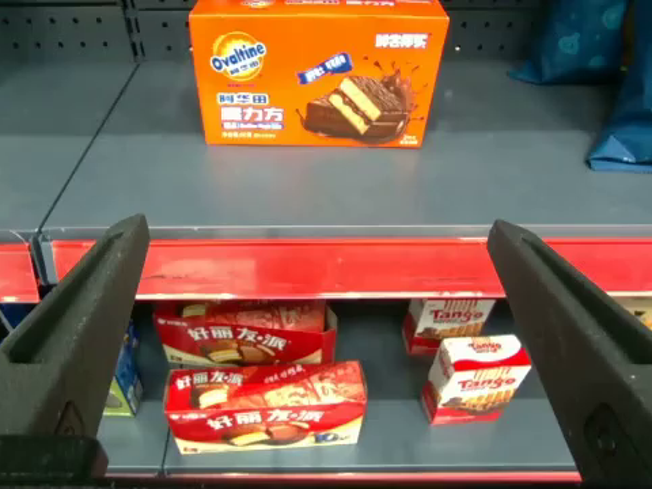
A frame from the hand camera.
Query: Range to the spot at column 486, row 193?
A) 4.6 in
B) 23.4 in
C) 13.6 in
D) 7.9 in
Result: C
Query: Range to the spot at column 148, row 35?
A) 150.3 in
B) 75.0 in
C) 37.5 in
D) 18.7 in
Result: D
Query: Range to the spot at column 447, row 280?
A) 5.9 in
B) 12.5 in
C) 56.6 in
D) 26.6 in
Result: B
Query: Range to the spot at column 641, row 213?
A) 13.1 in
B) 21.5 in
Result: A
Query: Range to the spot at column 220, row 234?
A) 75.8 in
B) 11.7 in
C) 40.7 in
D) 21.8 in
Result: B
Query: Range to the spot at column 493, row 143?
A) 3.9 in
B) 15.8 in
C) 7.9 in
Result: B
